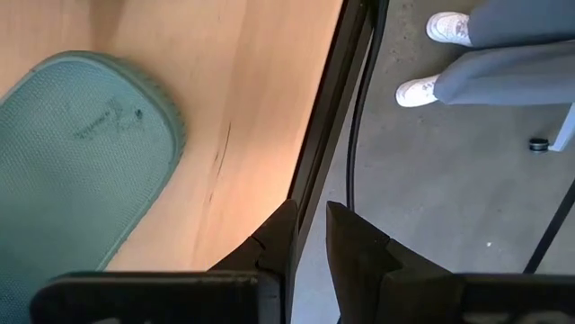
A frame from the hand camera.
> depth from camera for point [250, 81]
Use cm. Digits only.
17.1
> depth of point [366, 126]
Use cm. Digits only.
103.7
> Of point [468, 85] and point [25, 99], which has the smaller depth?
point [25, 99]
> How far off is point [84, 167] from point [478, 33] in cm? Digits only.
104.2
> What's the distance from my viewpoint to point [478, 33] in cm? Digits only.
85.1
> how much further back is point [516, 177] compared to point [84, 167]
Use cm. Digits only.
104.5
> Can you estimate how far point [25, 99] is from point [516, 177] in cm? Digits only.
150.1
